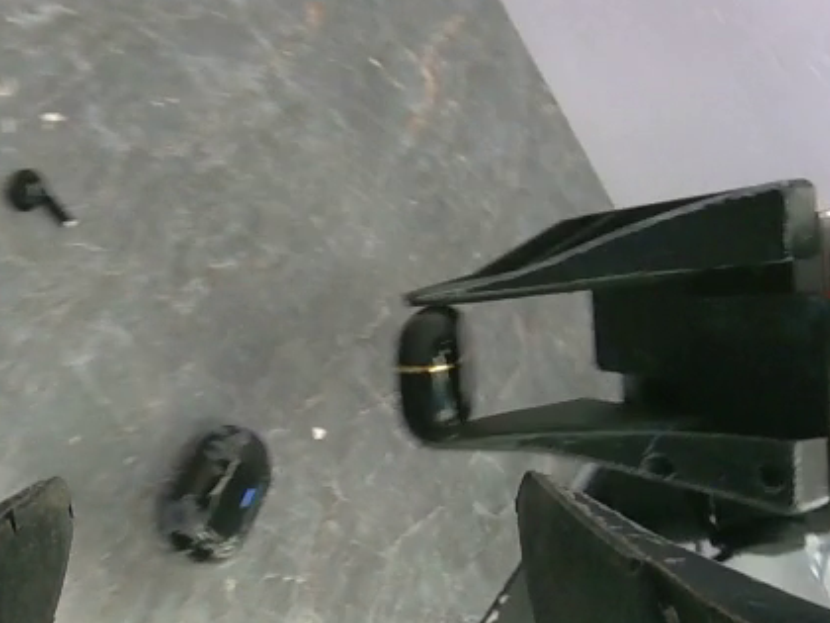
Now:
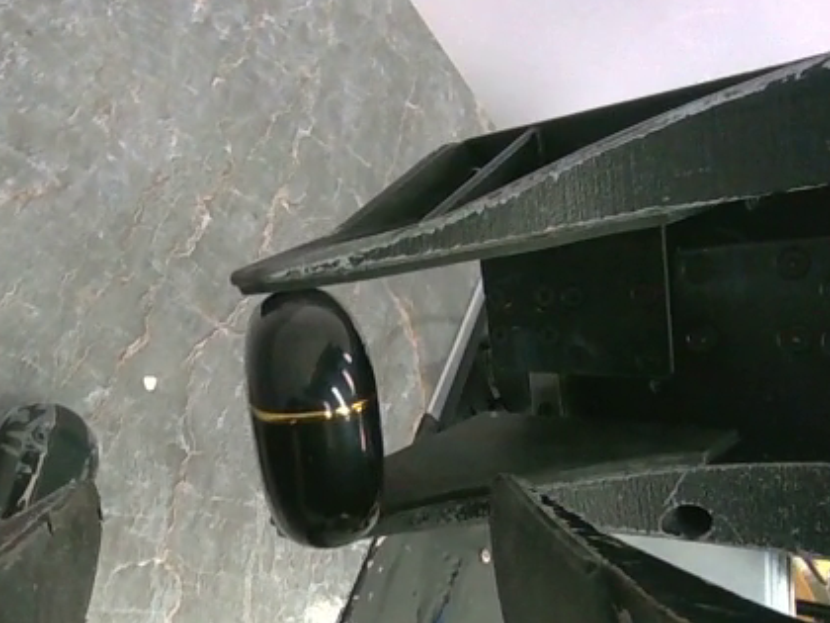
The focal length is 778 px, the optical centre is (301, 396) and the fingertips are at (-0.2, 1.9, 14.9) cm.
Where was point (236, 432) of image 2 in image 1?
[379, 491]
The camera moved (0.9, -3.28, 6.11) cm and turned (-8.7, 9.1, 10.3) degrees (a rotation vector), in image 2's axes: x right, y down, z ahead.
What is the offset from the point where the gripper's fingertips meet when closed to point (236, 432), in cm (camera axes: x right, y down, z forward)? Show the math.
Match in image 1: (379, 491)
Lens distortion: small
Without the rotation = (379, 491) rotated by (8.7, -9.1, -10.3) degrees = (260, 368)
Shift in y = 368 - 432 = -64 px
Pixels from centre = 368 - 396 = -28 px
Depth = (focal length · move down - pixels from centre · move ahead) / shift = (778 · (-3.28) - (-28) · 6.11) / (-64) = (-2551.84 - (-171.08)) / (-64) = -2380.76 / (-64) = 37.2 cm
Right of the camera = (x - centre x) · depth / focal length = (236 - 301) · 37.2 / 778 = -3.1 cm
Down from the camera = (y - centre y) · depth / focal length = (432 - 396) · 37.2 / 778 = 1.7 cm
Offset = (right, down, depth) - fingertips = (-3.1, 1.7, 37.2) - (-0.2, 1.9, 14.9) = (-2.9, -0.2, 22.3) cm
Between the fingers? no
